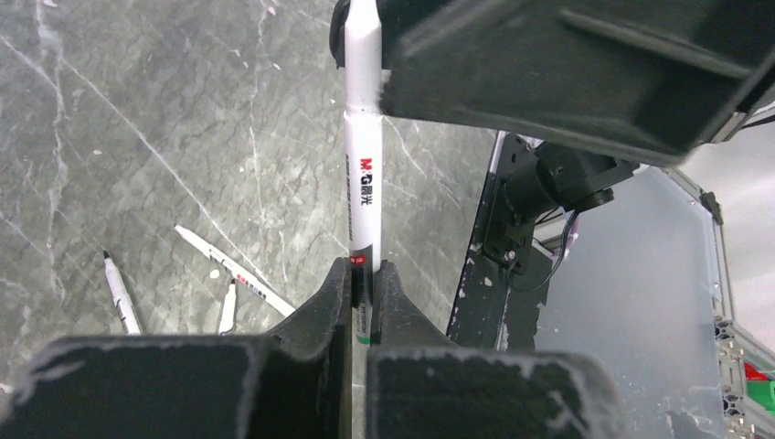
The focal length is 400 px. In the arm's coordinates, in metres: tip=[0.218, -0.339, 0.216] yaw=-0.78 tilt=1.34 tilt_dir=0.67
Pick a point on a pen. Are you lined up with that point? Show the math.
Pen: pixel (122, 302)
Where the gripper would land if lowered vertically: (264, 336)
Error right in the image ≈ -0.103 m
Error up in the image ≈ 0.015 m
Image right, in the arm's axes = (cos(yaw), sin(yaw)) = (cos(-0.78), sin(-0.78)) = (0.711, -0.703)
Image up, in the arm's axes = (-sin(yaw), cos(yaw)) = (0.703, 0.711)
Move = error right × image right + error up × image up = -0.103 × (0.711, -0.703) + 0.015 × (0.703, 0.711) = (-0.063, 0.083) m
Goal = tip + move = (0.218, -0.339) + (-0.063, 0.083) = (0.155, -0.256) m
Distance to move = √((-0.063)² + 0.083²) = 0.104 m
Lined up (within 0.02 m)? 0.104 ≥ 0.02, so no
